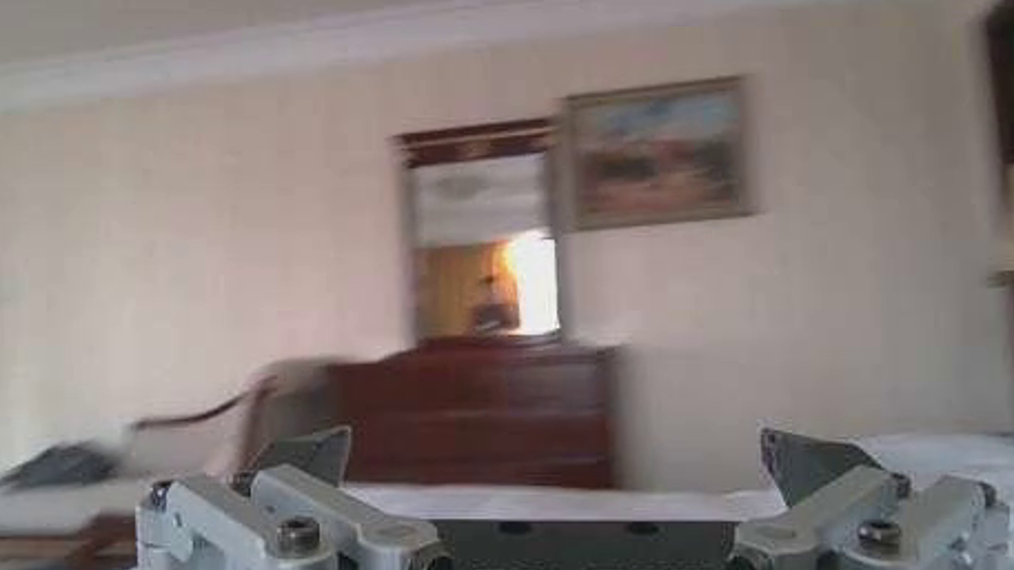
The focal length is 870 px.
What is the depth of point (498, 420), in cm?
325.3
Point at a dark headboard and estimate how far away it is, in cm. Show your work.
Location: (464, 411)
Edges: (330, 408), (610, 415)
Apparent size = sqrt((610 - 330)**2 + (415 - 408)**2) = 280 px
Actual size ~ 108.7 cm
Depth = focal length * actual size / apparent size = 870 * 108.7 / 280 = 337.7 cm
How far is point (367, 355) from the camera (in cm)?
383.5
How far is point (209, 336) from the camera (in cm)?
400.7
